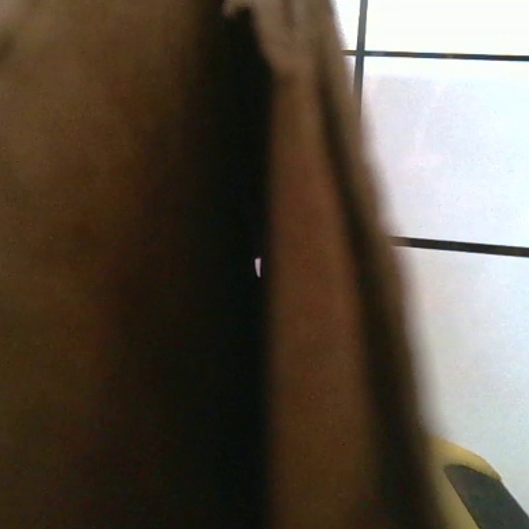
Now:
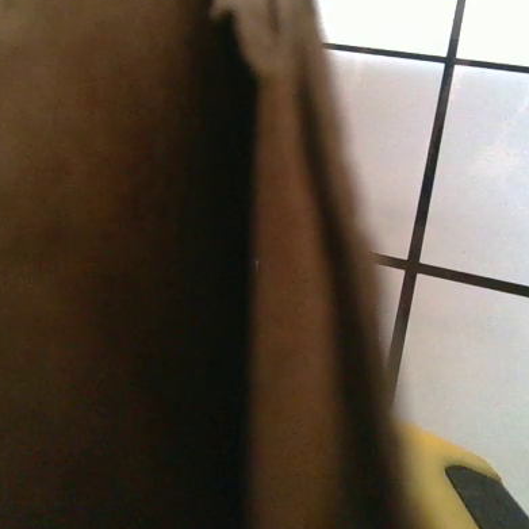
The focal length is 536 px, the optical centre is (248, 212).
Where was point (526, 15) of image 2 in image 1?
[429, 8]
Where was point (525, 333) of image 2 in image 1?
[466, 290]
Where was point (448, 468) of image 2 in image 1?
on the gripper
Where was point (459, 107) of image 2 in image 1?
[380, 95]
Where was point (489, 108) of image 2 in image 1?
[407, 93]
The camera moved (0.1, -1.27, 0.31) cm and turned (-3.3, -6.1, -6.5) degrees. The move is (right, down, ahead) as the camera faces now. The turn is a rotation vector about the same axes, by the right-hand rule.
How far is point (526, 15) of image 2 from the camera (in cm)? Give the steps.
In image 1: (429, 8)
Lens distortion: small
With the camera's turn undone = (429, 8) rotated by (3.3, 6.1, 6.5) degrees = (526, -12)
Disparity in y = -12 − 15 = -27 px
Pixels from centre = -12 − 212 = -224 px
Depth = (focal length × move down − pixels from centre × move ahead) / disparity = (536 × (-1.27) − (-224) × 0.31) / (-27) = (-680.72 − (-69.44)) / (-27) = -611.28 / (-27) = 22.6 cm
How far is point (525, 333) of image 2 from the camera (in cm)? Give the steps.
In image 1: (466, 290)
Lens distortion: small
With the camera's turn undone = (466, 290) rotated by (3.3, 6.1, 6.5) degrees = (524, 290)
Disparity in y = 290 − 333 = -43 px
Pixels from centre = 290 − 212 = 78 px
Depth = (focal length × move down − pixels from centre × move ahead) / disparity = (536 × (-1.27) − 78 × 0.31) / (-43) = (-680.72 − 24.18) / (-43) = -704.9 / (-43) = 16.4 cm
